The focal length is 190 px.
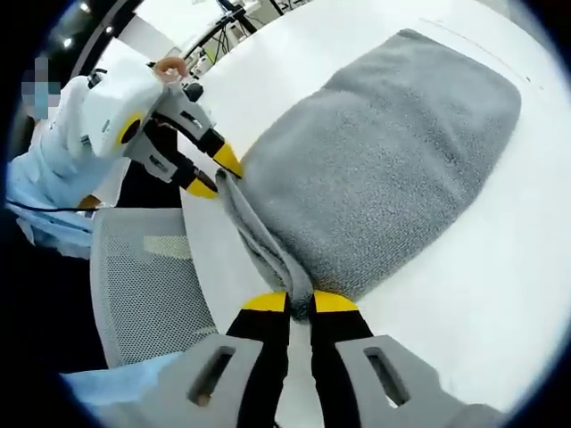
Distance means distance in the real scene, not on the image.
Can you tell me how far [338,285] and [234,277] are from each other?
0.390ft

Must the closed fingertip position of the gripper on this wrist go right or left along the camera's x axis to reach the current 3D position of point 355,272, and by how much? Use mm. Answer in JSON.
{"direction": "right", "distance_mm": 31}

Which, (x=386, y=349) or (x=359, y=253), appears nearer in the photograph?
(x=386, y=349)

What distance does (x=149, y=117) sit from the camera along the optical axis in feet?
0.397

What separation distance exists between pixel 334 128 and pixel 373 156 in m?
0.045

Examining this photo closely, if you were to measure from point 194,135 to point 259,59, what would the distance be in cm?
28.3

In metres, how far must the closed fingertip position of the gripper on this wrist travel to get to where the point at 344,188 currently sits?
0.077

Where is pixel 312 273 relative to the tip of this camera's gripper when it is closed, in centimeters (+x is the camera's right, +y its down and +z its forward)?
(0.3, -0.8, 0.5)

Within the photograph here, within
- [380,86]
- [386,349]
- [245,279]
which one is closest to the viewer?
[386,349]

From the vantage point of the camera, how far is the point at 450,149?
0.103 meters

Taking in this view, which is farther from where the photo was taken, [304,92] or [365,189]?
[304,92]

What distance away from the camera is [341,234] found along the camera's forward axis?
0.131 metres

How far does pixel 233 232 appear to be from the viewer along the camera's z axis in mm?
204

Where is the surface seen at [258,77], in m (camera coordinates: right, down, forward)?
(-0.063, -0.236, 0.274)

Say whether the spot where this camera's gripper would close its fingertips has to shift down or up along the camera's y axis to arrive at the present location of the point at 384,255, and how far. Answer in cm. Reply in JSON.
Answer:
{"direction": "up", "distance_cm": 2.4}

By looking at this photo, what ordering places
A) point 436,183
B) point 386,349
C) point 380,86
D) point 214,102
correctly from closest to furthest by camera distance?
point 386,349 < point 436,183 < point 380,86 < point 214,102

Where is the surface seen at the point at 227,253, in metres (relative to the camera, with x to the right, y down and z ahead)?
(-0.076, 0.051, 0.201)

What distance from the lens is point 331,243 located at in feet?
0.433

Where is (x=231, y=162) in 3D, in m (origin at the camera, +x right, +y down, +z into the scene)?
(-0.066, -0.049, 0.189)

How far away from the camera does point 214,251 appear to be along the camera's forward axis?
0.698 feet

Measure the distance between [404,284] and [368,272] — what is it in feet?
0.109

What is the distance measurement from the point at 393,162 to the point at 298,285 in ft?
0.362

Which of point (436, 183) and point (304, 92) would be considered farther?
point (304, 92)

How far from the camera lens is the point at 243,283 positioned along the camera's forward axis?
0.594ft

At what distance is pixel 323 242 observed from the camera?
13.5 centimetres

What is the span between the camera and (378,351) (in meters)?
0.048

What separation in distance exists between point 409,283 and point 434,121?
12.9 centimetres
